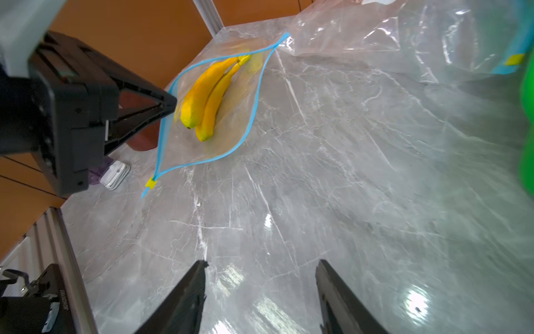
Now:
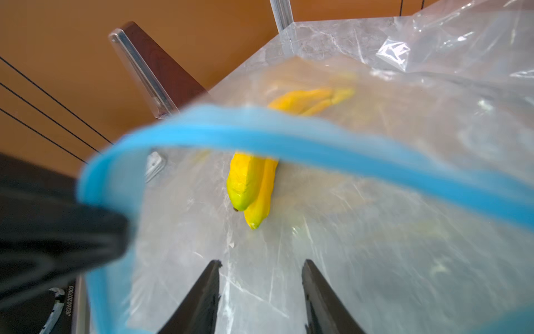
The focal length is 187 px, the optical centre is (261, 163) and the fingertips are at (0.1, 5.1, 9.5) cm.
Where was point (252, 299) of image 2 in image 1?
[218, 230]
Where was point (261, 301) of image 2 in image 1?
[224, 228]
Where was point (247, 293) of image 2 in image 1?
[214, 228]
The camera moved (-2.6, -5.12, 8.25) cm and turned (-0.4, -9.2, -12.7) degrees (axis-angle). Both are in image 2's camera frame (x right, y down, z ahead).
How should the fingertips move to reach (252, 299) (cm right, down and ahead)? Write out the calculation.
Same point in image 1: (218, 230)
Lens distortion: small
With the camera's turn undone = (218, 230) rotated by (0.4, 9.2, 12.7) degrees = (236, 219)
Shift in y = 219 - 299 = -80 px
Pixels from centre = 219 - 163 = 56 px
Depth = (focal length * move down - pixels from centre * move ahead) / shift = (187 * (-5.12) - 56 * 8.25) / (-80) = (-957.44 - 462) / (-80) = -1419.44 / (-80) = 17.7 cm
Right of the camera ~ -0.8 cm
Down from the camera ~ 12.0 cm
Offset = (right, down, depth) - fingertips = (-0.8, 12.0, 17.7) - (0.1, 5.1, 9.5) = (-0.9, 6.9, 8.2) cm
Is that point where the fingertips would close? no
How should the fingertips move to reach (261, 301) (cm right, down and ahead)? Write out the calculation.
Same point in image 1: (224, 228)
Lens distortion: small
With the camera's turn undone = (224, 228) rotated by (0.4, 9.2, 12.7) degrees = (242, 219)
Shift in y = 219 - 301 = -82 px
Pixels from centre = 219 - 163 = 56 px
Depth = (focal length * move down - pixels from centre * move ahead) / shift = (187 * (-5.12) - 56 * 8.25) / (-82) = (-957.44 - 462) / (-82) = -1419.44 / (-82) = 17.3 cm
Right of the camera ~ 0.0 cm
Down from the camera ~ 11.9 cm
Offset = (right, down, depth) - fingertips = (0.0, 11.9, 17.3) - (0.1, 5.1, 9.5) = (-0.1, 6.8, 7.8) cm
Is that point where the fingertips would close? no
